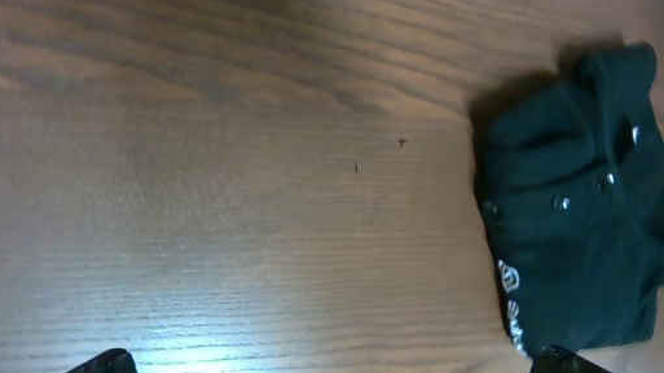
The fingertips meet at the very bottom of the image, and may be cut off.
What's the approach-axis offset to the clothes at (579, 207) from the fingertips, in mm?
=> ~185 mm
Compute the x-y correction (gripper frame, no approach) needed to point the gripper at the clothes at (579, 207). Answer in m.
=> 0.16 m right, then 0.04 m down
